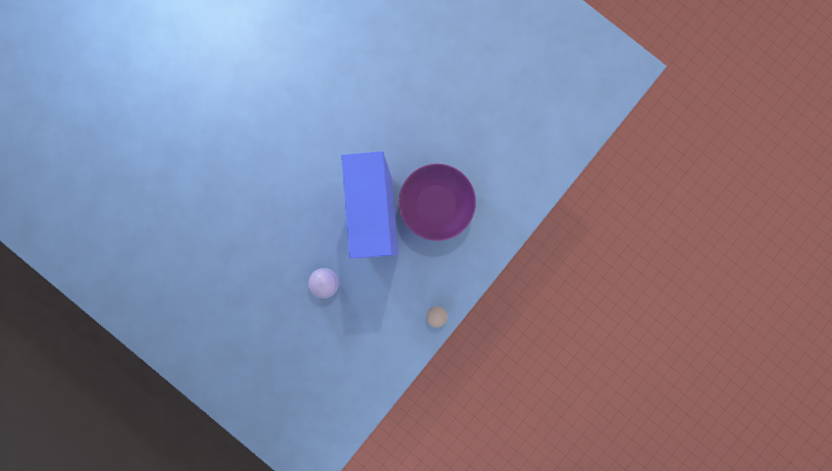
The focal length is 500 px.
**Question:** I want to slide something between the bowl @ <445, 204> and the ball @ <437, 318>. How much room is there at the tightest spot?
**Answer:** Around 13 centimeters.

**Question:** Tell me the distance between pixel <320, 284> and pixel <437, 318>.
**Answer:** Around 22 centimeters.

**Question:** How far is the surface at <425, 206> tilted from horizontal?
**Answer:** Around 0°.

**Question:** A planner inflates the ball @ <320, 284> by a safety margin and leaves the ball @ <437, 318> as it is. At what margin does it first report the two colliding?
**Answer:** Around 18 centimeters.

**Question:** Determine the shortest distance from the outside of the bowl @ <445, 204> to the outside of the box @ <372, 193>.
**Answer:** Around 1 centimeter.

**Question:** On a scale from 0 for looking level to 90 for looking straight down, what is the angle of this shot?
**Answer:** Around 88°.

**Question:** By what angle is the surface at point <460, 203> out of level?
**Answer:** Around 37°.

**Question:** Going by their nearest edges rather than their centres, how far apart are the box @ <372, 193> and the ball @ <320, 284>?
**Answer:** Around 6 centimeters.

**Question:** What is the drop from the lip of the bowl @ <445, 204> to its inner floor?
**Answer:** Around 5 centimeters.

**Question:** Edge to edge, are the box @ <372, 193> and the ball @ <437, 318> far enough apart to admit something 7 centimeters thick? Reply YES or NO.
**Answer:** YES.

